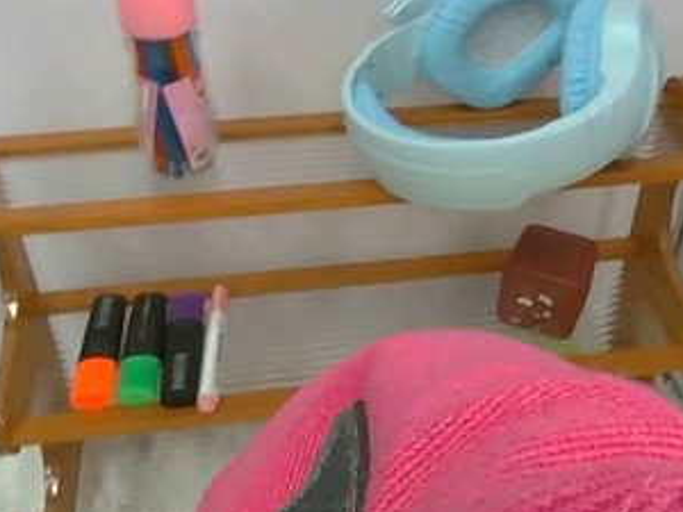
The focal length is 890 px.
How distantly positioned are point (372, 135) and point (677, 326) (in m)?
0.293

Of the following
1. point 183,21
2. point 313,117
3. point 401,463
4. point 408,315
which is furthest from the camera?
point 408,315

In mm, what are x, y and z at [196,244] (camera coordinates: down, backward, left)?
(-8, -706, 111)

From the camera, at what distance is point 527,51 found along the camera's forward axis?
60.6cm

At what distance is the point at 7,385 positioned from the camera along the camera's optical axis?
1.960 ft

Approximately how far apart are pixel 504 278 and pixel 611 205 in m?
0.161

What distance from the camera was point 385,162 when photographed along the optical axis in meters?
0.518

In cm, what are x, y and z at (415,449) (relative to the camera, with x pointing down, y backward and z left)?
(2.3, -10.4, -0.9)

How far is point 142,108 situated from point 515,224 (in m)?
0.327

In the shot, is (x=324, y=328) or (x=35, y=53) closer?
(x=35, y=53)

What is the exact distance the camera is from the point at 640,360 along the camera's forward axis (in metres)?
0.617

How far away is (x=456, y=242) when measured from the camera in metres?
0.733

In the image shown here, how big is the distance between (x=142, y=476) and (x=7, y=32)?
1.182ft

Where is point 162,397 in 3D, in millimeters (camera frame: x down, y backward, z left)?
(93, -589, 116)

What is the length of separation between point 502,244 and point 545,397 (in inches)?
25.48

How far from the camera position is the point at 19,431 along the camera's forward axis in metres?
0.580

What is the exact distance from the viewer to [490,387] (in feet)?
0.353

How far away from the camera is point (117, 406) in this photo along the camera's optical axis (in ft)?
1.944

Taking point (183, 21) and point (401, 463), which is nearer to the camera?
point (401, 463)

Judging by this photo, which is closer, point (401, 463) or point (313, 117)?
point (401, 463)

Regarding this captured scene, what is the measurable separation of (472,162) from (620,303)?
0.338 metres

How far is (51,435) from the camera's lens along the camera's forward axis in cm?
58.2

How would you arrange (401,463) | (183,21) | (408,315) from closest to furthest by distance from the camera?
(401,463), (183,21), (408,315)
